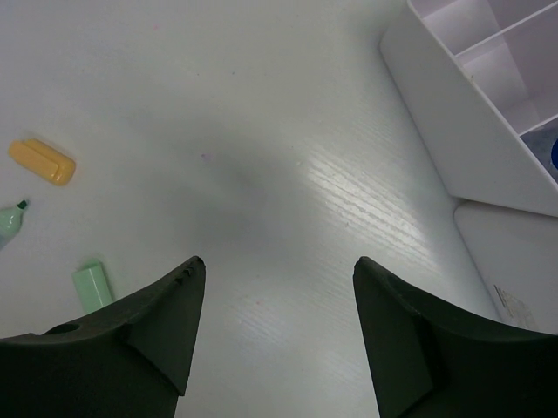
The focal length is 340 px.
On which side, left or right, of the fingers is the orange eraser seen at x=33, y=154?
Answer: Left.
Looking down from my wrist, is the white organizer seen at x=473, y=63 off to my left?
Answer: No.
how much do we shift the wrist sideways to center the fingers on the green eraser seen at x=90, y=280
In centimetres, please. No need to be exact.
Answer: 16 cm to the left.
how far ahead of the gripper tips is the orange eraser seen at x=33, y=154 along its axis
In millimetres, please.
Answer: About 131 mm.
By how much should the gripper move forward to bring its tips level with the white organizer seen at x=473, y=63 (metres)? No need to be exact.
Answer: About 0.18 m.
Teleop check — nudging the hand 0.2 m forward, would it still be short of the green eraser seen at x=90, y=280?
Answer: No.
